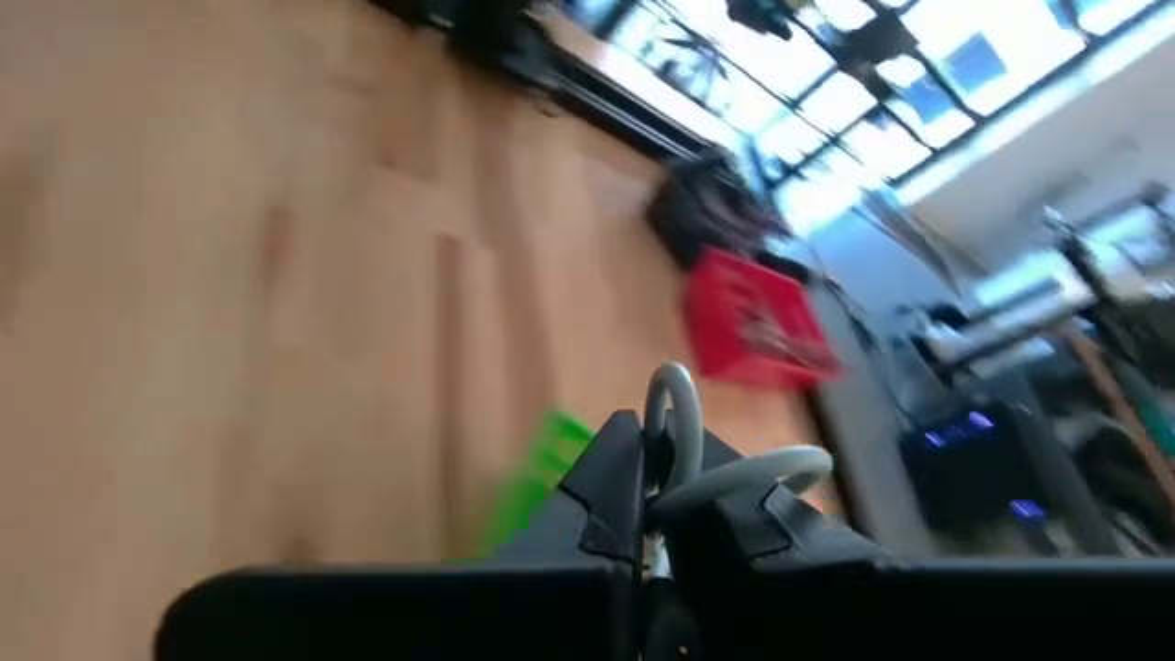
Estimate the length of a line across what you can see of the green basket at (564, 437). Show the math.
Actual size ≈ 8.3 cm
Opposite edges: (486, 550), (573, 419)
Apparent size = √((573 − 486)² + (550 − 419)²) = 157 px
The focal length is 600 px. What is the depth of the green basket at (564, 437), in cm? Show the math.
Distance = focal length × actual size / apparent size = 600 × 8.3 / 157 = 31.7 cm
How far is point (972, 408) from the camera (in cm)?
279.4
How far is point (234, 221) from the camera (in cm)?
30.7
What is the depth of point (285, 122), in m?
0.362
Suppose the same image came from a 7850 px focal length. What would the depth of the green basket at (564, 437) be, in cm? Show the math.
Distance = focal length × actual size / apparent size = 7850 × 8.3 / 157 = 415.0 cm
